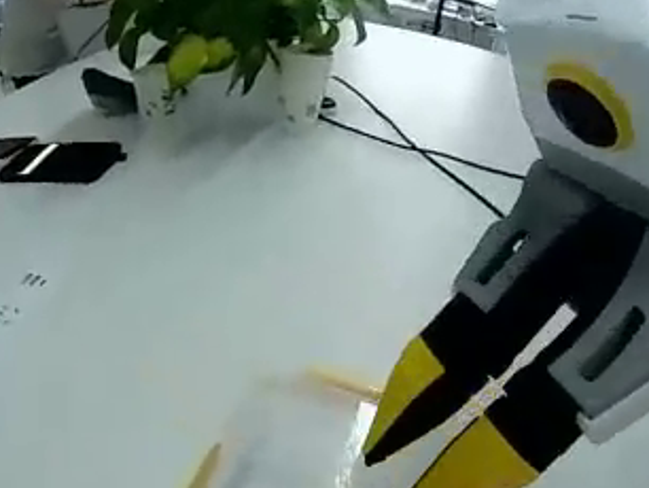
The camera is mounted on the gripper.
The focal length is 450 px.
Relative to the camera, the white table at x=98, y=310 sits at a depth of 31.1 centimetres.
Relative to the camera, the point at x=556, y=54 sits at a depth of 9.6 centimetres.
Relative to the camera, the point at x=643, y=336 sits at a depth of 9.8 centimetres.
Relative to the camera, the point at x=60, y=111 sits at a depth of 67.2 centimetres.
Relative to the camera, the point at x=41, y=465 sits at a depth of 20.5 centimetres.
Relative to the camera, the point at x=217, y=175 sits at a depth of 48.9 centimetres.
